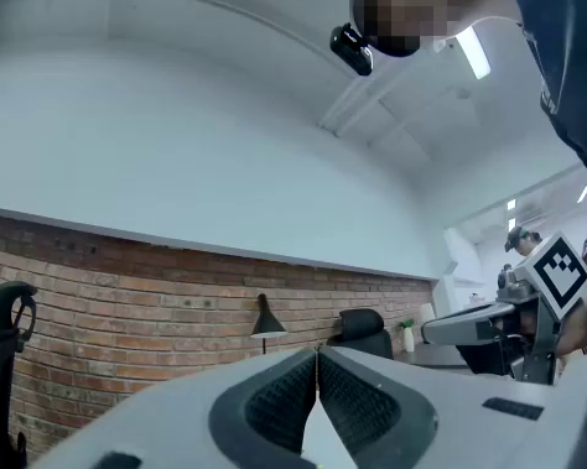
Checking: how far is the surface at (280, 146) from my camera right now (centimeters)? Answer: 123.4 cm.
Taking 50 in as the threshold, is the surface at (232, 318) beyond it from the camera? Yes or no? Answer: No.
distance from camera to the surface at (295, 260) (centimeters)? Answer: 97.6 cm.
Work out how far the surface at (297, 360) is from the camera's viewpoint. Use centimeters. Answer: 8.4 cm.
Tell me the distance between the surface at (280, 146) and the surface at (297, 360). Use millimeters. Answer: 1330 mm.
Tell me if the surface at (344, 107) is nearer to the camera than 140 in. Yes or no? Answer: Yes.
